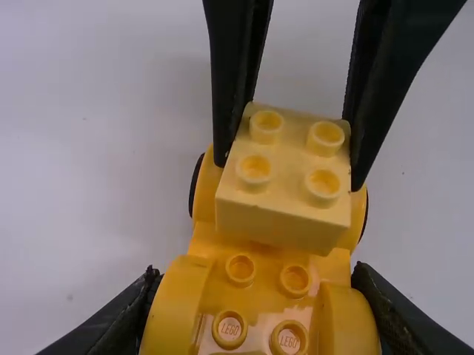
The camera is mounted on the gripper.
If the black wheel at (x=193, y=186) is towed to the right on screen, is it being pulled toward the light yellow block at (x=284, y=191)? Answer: yes
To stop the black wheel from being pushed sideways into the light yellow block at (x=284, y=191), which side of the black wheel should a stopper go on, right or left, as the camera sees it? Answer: right
